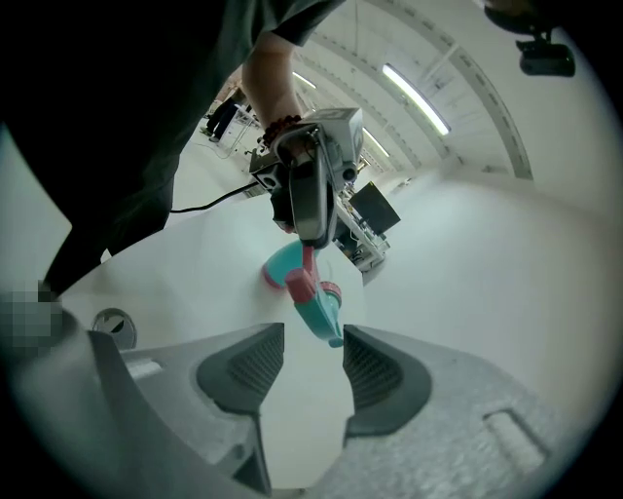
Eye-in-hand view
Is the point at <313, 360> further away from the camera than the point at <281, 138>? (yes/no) Yes.
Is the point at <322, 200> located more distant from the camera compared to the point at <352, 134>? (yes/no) No.
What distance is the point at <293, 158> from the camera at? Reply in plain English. The point at <293, 158> has a depth from the camera of 15.1 cm.
